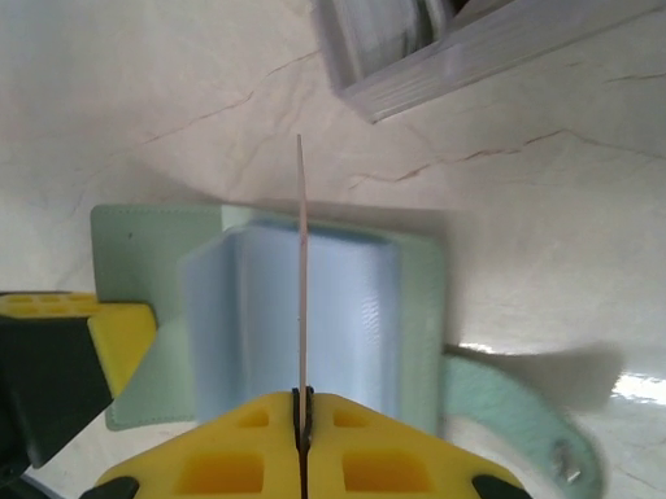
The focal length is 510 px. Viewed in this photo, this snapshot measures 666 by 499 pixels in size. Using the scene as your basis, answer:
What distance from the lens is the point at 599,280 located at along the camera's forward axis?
15.0 cm

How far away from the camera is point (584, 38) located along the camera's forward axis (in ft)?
0.448

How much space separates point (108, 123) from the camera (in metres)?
0.245

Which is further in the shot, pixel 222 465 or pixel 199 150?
pixel 199 150

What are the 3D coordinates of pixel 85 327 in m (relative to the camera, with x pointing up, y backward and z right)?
(-0.030, -0.188, -0.094)

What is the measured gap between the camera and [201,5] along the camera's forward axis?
0.198 m

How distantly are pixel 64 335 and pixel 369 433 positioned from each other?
15.1 centimetres

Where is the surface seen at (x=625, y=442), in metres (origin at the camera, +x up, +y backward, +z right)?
(-0.056, -0.157, 0.085)

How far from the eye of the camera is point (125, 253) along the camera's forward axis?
0.219 metres

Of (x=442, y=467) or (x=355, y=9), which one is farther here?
(x=355, y=9)

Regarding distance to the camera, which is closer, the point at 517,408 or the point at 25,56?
the point at 517,408

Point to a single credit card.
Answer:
(301, 267)

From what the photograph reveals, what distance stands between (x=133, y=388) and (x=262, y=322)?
2.83 inches

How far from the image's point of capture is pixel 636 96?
134 mm

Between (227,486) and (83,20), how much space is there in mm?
245

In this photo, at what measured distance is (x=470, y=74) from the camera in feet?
0.502

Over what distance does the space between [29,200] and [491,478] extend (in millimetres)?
320

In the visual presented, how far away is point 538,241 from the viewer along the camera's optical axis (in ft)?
0.510
